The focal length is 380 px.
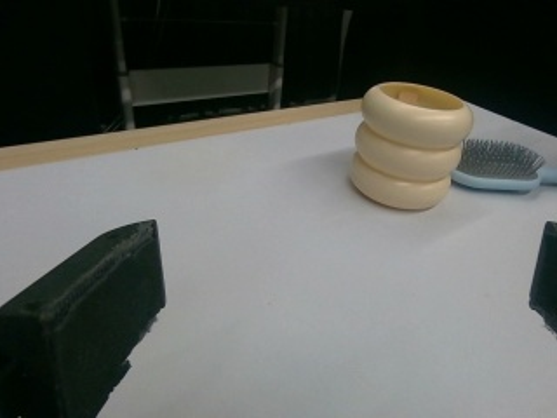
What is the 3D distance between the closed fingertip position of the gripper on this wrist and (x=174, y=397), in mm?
139

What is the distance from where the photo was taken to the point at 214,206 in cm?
33.5

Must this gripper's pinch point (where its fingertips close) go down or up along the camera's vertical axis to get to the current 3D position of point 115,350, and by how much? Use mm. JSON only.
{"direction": "down", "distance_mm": 19}

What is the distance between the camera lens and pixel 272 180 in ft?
1.247

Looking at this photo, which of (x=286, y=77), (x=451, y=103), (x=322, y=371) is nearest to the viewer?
(x=322, y=371)

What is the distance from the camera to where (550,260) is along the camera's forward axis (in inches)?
3.00

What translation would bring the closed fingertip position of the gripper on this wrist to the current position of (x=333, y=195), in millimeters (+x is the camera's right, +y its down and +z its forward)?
(34, -19, 256)

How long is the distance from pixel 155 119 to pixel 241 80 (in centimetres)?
43.8

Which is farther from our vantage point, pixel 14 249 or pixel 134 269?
pixel 14 249

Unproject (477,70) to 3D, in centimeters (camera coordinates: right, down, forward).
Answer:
(60.0, -41.7, 107.9)

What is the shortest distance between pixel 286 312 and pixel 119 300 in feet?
0.595

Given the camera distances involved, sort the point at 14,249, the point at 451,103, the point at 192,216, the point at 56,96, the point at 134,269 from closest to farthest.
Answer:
1. the point at 134,269
2. the point at 14,249
3. the point at 192,216
4. the point at 451,103
5. the point at 56,96

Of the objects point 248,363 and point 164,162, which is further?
point 164,162

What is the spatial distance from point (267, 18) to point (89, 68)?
2.811 feet

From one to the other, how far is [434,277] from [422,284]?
0.58 inches

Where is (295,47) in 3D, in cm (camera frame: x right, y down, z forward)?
(10.1, -95.0, 221.4)

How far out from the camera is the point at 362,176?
0.357 metres

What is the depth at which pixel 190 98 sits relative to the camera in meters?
1.740

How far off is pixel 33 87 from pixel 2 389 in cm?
148.1

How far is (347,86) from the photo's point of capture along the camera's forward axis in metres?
1.743

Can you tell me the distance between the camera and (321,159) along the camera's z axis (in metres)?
0.431

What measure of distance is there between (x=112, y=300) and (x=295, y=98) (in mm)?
2457

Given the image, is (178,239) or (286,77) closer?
(178,239)

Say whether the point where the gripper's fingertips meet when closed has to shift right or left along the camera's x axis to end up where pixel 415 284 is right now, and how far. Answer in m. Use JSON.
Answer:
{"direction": "right", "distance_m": 0.081}

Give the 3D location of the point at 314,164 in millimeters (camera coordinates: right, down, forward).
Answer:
(40, -49, 418)

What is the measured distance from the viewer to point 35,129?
1.350m

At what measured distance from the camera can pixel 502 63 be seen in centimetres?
99.8
